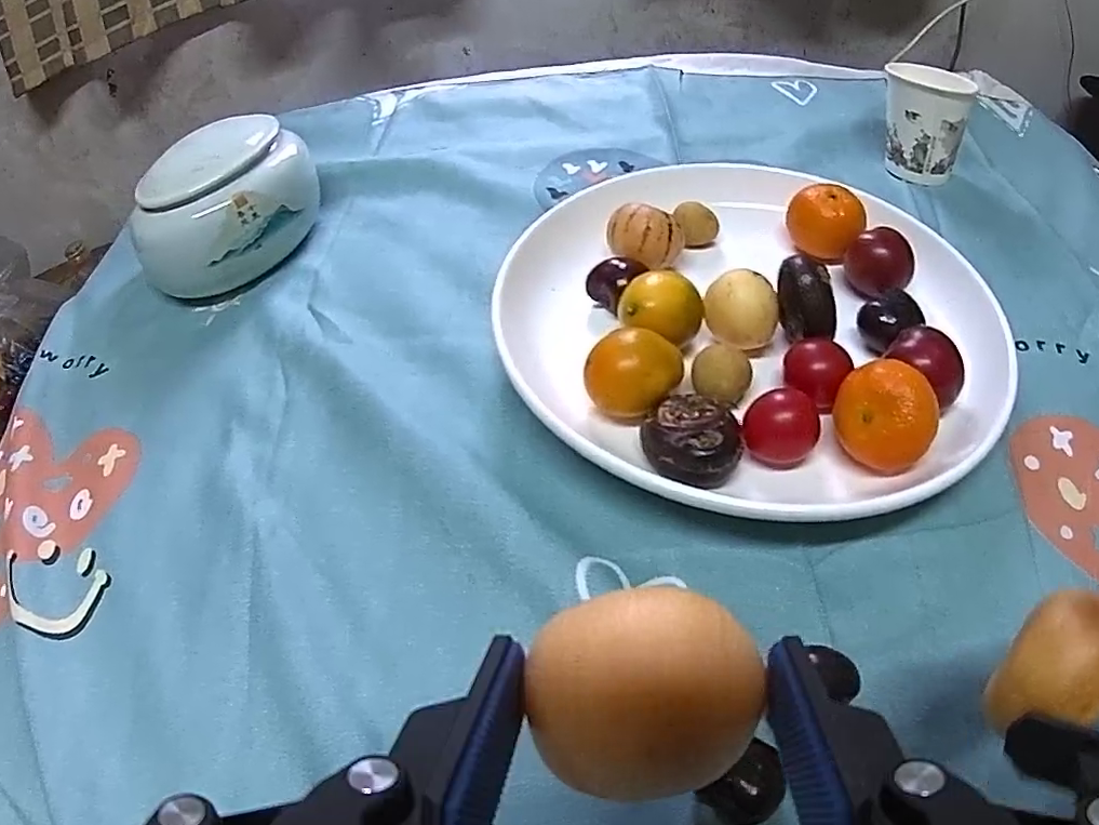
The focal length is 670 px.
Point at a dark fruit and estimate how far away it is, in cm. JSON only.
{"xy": [694, 441], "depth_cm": 24.9}
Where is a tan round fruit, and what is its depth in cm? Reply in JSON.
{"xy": [741, 309], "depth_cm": 29.0}
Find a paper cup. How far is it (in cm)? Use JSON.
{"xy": [927, 100], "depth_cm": 37.6}
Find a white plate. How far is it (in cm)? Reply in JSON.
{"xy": [549, 323], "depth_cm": 31.4}
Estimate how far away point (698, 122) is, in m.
0.457
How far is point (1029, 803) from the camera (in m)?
0.197
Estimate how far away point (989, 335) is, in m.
0.297
